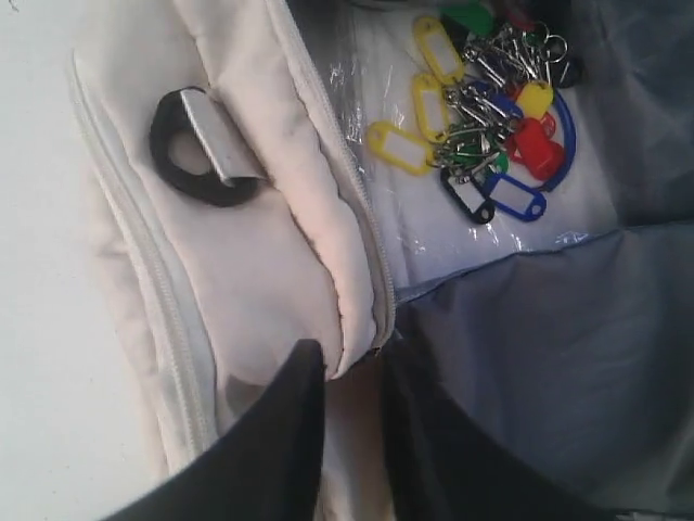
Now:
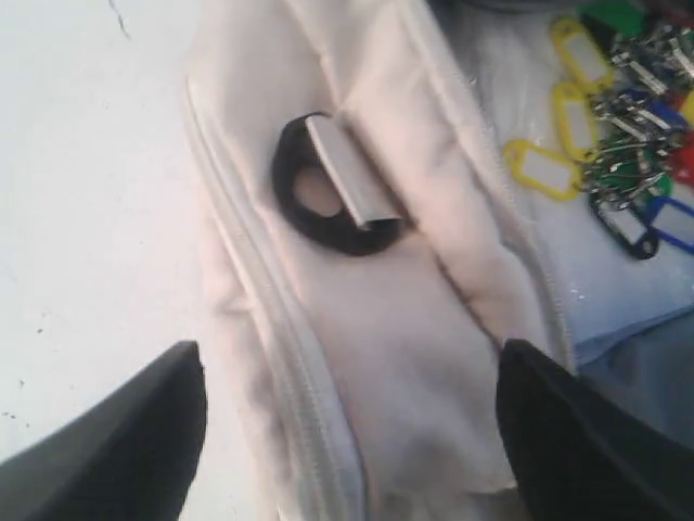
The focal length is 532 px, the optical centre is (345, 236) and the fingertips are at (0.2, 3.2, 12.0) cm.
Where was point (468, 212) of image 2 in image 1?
[313, 172]
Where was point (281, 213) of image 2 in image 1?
[156, 170]
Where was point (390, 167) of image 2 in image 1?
[254, 135]
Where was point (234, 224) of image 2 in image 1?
[113, 178]
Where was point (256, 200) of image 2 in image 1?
[134, 159]
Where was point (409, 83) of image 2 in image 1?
[270, 65]
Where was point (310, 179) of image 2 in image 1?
[183, 143]
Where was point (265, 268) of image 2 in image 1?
[139, 214]
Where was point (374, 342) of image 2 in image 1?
[231, 272]
